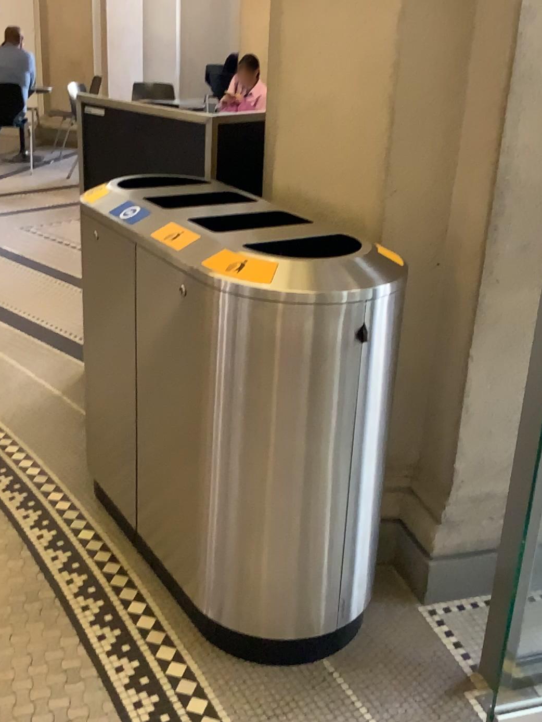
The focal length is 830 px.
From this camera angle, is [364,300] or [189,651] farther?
[189,651]

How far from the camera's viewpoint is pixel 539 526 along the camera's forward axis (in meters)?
2.40

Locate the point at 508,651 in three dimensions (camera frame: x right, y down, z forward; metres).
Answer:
(0.58, 0.71, 2.08)

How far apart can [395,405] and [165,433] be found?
713 millimetres

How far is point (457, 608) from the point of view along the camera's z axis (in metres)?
2.32

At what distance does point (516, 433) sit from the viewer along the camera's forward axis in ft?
6.94

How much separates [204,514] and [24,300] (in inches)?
111

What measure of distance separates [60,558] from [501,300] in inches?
56.6

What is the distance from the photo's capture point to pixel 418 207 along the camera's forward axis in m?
2.19

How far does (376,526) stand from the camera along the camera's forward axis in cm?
245

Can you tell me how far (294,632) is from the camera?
2075mm

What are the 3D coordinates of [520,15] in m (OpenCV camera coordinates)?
(0.57, -0.79, 1.87)

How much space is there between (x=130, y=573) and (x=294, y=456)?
2.62 ft

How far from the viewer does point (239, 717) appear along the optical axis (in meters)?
1.95

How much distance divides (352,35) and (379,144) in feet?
1.00

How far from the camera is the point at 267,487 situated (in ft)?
6.22

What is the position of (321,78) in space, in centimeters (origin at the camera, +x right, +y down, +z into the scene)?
(14, -79, 230)

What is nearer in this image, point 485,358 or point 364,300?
point 364,300

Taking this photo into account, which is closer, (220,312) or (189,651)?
(220,312)

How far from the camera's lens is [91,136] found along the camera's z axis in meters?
3.22

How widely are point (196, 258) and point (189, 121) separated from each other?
117 cm
